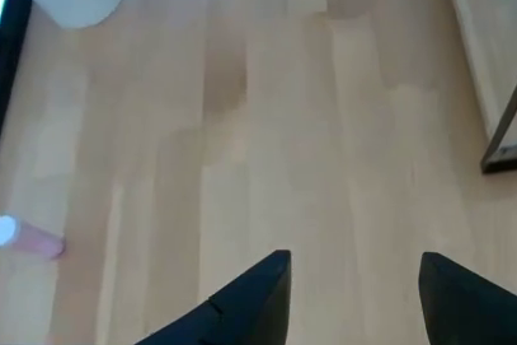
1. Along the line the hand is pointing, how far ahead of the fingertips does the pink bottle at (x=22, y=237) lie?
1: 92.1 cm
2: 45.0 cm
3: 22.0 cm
3
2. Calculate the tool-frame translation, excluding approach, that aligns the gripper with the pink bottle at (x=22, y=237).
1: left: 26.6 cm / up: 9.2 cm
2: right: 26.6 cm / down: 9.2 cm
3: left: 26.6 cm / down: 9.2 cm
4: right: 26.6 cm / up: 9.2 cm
3
